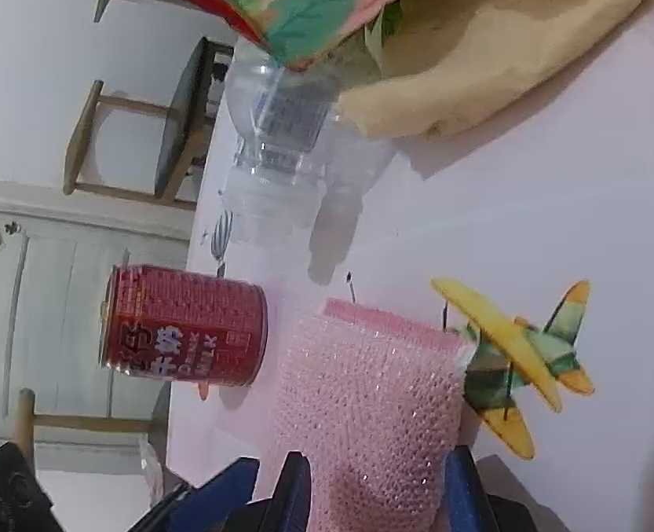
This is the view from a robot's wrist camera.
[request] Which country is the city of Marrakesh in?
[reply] Marrakesh is in Morocco.
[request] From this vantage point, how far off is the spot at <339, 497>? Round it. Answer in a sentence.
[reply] The spot at <339, 497> has a depth from the camera of 14 centimeters.
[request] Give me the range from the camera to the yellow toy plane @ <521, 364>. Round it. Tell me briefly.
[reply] The depth of the yellow toy plane @ <521, 364> is 12 centimeters.
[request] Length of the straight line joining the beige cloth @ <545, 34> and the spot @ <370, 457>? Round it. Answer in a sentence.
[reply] The straight-line distance between the beige cloth @ <545, 34> and the spot @ <370, 457> is 14 centimeters.
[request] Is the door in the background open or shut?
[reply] It looks shut
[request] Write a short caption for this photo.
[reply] A gripper reaches toward a sparkly pink item on a white table, near a red can, a clear bottle and a tan cloth.
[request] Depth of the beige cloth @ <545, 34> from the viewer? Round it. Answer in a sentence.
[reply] The estimated depth of the beige cloth @ <545, 34> from the camera is 12 centimeters.
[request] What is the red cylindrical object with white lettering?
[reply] A drink can
